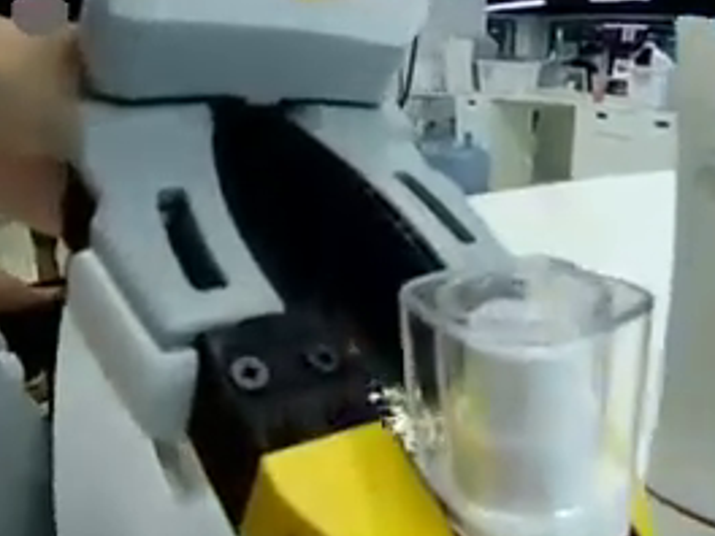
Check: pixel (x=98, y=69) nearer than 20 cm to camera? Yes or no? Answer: Yes
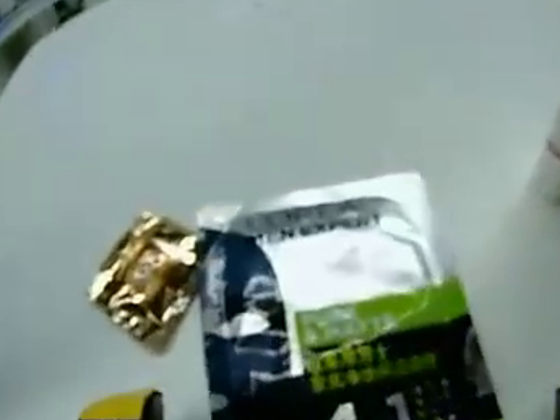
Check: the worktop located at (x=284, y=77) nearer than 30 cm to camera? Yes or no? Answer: Yes
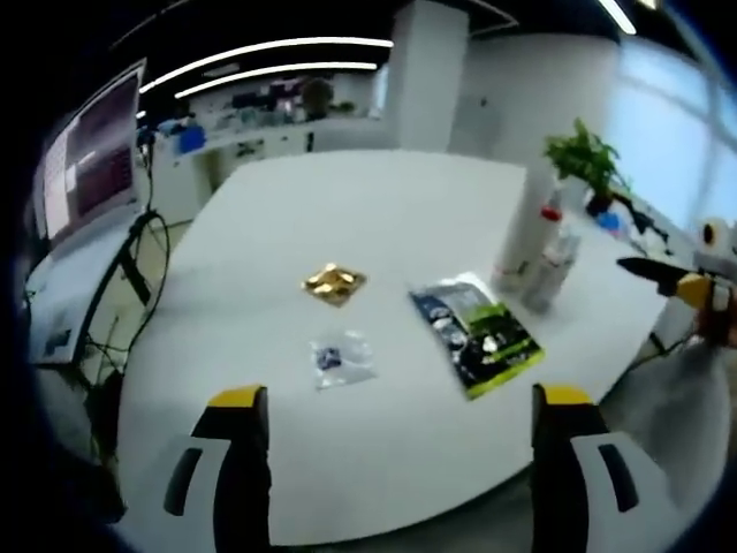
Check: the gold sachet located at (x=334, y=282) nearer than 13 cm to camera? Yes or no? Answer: No
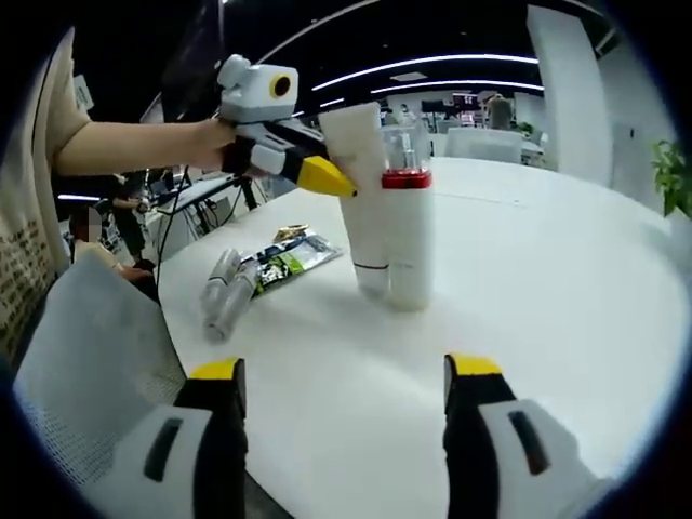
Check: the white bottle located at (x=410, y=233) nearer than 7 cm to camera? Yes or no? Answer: No
